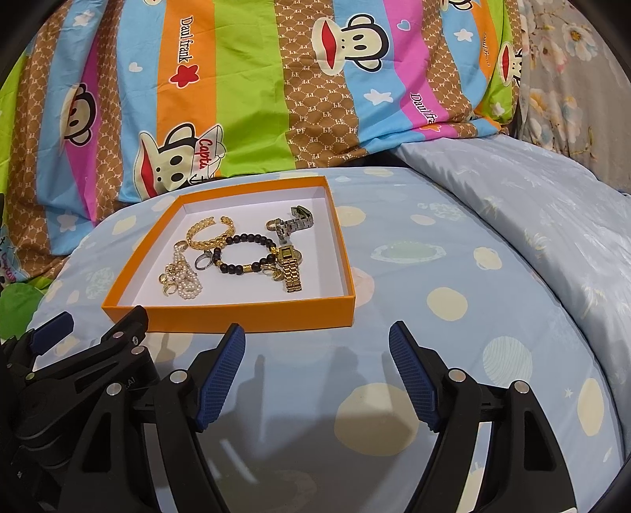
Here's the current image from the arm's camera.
The point at (x=466, y=290) lies at roughly 182mm from the camera.
Of the point at (x=301, y=281) and the point at (x=250, y=412), the one farther from the camera is the point at (x=301, y=281).
The distance from the camera to the point at (x=122, y=257) comes out to 247mm.
